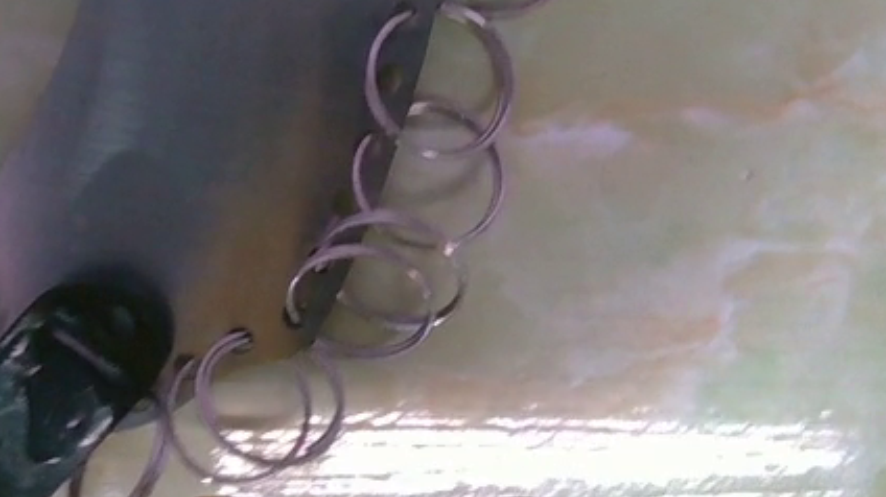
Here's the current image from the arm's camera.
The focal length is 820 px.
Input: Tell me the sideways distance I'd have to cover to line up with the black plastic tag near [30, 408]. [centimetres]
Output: 4.9 centimetres to the left
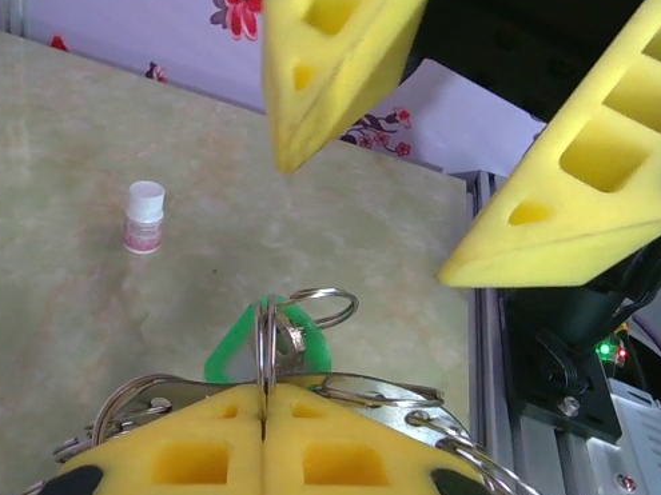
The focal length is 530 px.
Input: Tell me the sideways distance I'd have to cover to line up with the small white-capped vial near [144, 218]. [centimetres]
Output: 9.0 centimetres to the left
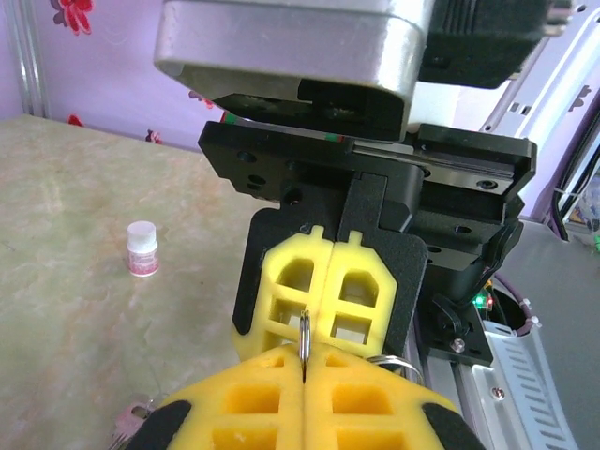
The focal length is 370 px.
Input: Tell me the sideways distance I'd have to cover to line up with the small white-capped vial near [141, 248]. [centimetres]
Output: 15.9 centimetres to the left
